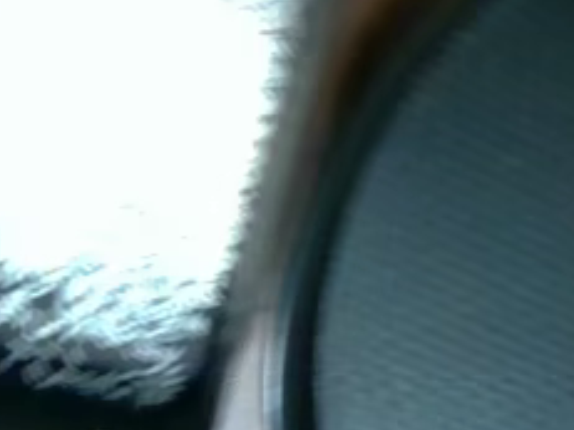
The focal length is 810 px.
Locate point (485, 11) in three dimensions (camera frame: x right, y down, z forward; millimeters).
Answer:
(63, -64, 246)

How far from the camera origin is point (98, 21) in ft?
0.82

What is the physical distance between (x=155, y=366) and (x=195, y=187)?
0.06m

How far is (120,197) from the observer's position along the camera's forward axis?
0.26m

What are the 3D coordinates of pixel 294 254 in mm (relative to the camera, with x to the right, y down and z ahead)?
(3, 12, 248)

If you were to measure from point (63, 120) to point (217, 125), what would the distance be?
0.05m

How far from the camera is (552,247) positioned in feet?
0.86

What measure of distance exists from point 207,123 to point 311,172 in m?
0.04

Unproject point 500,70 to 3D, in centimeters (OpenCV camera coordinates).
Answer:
(6.8, -4.6, 25.1)

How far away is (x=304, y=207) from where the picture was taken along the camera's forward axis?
0.803 feet

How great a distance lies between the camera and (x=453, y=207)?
25.8cm

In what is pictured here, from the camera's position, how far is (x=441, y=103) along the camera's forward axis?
9.92 inches

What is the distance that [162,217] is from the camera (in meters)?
0.26

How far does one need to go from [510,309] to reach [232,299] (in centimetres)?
9.2

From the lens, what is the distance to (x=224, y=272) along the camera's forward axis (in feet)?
0.86

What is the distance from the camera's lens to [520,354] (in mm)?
268

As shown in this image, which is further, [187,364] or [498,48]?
[187,364]

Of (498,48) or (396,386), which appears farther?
(396,386)

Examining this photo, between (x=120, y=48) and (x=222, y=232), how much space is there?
2.52 inches

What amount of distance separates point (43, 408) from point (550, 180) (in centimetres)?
17.7
